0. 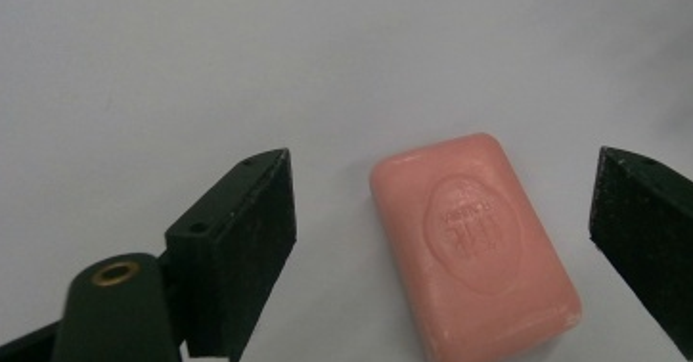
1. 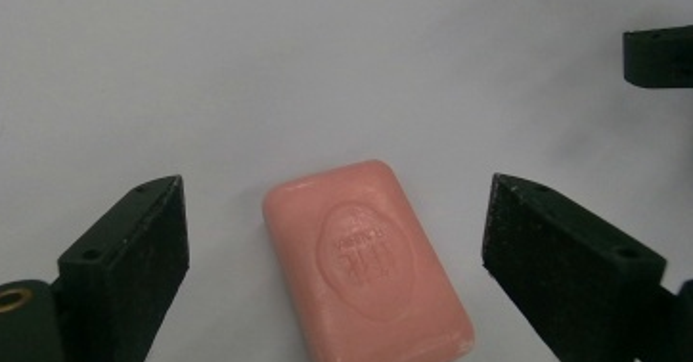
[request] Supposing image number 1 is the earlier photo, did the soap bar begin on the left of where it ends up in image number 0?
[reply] Yes
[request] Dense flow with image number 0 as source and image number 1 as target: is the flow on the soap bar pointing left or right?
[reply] Left
